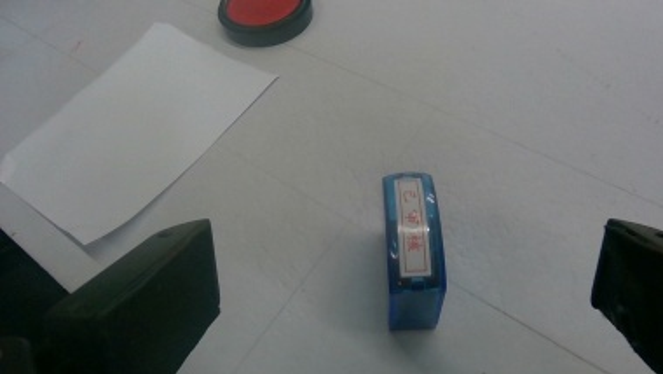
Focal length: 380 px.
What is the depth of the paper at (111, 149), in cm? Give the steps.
Physical size ≈ 14.8 cm
Endpoints: (40, 212), (219, 54)
Size in pixels = √((219 - 40)² + (212 - 54)²) = 239 px
Depth = focal length · physical size / size in pixels = 380 · 14.8 / 239 = 23.5 cm
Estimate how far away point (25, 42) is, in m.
0.291
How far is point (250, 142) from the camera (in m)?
0.229
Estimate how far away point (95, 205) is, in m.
0.213
